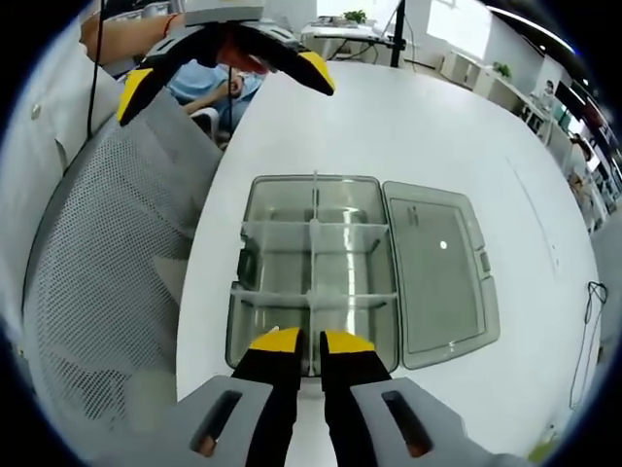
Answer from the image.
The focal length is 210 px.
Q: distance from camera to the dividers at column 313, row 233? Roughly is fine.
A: approximately 16 cm
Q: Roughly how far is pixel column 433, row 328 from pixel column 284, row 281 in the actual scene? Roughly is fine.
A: approximately 14 cm
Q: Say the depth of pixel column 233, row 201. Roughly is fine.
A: approximately 23 cm
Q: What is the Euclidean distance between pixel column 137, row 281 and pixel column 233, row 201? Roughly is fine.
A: approximately 15 cm
